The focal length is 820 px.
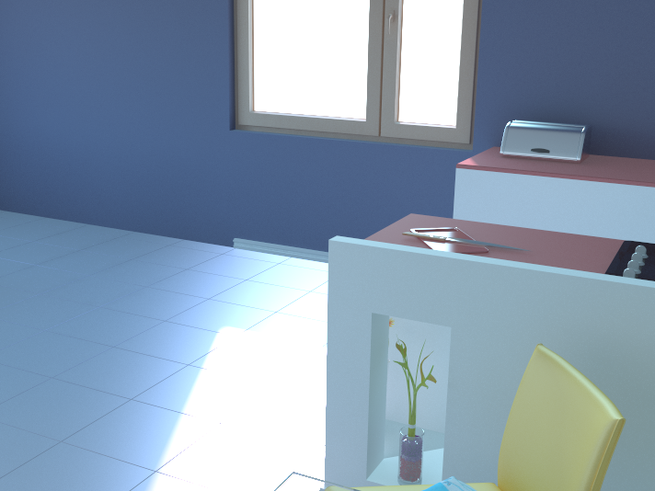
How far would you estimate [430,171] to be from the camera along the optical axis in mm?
4296

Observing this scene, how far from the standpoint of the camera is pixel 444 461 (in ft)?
6.99

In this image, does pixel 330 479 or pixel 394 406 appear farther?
pixel 394 406

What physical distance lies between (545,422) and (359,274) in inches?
26.0

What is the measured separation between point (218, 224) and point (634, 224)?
2.55 m

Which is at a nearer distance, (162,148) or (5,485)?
(5,485)

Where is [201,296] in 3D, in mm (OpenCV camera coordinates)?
(-632, 257, 4104)

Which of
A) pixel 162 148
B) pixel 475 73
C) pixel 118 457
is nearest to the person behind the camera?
pixel 118 457

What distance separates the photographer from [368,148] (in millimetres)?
4428

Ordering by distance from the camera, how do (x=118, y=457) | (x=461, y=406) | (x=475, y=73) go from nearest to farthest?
1. (x=461, y=406)
2. (x=118, y=457)
3. (x=475, y=73)

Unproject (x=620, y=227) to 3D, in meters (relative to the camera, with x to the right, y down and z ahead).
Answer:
(1.20, -0.07, 3.35)

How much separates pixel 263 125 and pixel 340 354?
9.05 ft

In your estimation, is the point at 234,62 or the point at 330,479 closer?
the point at 330,479

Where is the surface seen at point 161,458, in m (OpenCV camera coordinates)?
(-0.53, 0.68, 2.59)

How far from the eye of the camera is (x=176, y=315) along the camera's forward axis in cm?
383

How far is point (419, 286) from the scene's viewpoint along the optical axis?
2.05m

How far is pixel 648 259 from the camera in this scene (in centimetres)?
216

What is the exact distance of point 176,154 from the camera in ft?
16.5

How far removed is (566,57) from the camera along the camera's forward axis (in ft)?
12.7

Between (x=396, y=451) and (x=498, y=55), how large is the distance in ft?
7.55

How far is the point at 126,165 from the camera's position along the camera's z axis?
521 cm

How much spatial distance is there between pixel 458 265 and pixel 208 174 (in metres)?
3.17

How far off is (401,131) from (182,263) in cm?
144
